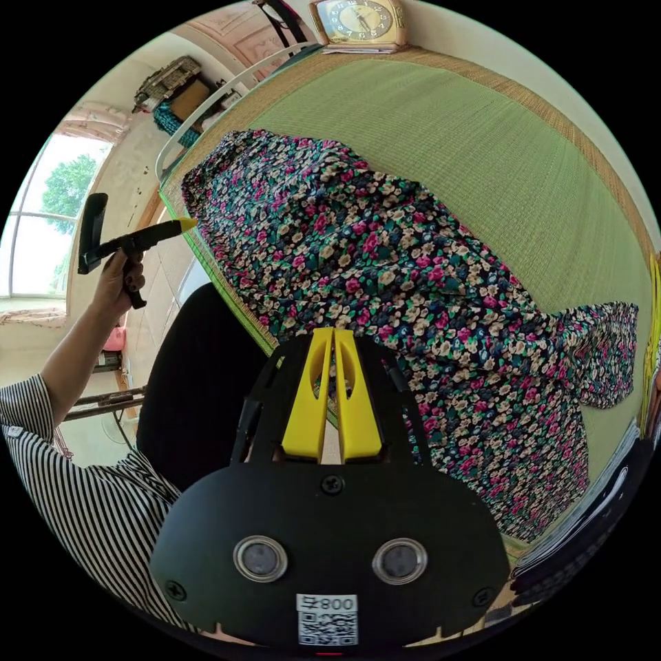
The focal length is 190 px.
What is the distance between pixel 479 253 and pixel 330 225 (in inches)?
7.44

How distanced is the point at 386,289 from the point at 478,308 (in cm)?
10.7

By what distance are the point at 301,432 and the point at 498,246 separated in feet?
0.865

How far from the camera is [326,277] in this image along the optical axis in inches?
9.45

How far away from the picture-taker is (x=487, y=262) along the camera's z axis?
0.170 meters

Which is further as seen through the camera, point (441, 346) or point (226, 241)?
point (226, 241)

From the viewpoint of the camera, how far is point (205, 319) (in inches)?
11.52

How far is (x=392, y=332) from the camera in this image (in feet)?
0.684

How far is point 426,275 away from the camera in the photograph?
19.0 cm

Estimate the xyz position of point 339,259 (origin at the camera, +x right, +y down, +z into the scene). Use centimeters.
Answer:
(0.7, -9.9, 23.3)

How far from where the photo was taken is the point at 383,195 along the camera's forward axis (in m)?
0.197

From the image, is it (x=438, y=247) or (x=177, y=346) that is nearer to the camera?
(x=438, y=247)

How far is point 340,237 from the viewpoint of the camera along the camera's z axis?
21.8 centimetres

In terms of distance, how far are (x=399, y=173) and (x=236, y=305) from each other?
11.98 inches

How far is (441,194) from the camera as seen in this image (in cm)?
17.7

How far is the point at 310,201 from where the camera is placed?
22.0cm

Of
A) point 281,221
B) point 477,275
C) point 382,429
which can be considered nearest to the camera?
point 382,429

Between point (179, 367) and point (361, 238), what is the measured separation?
1.069 ft

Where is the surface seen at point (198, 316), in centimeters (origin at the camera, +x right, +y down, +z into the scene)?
(-23.4, -3.9, 29.1)

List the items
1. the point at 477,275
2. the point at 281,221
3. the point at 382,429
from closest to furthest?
the point at 382,429 < the point at 477,275 < the point at 281,221

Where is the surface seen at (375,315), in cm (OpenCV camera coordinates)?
(4.8, -2.6, 21.6)

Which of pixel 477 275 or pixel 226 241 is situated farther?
pixel 226 241

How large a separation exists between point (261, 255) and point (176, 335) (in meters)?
0.201
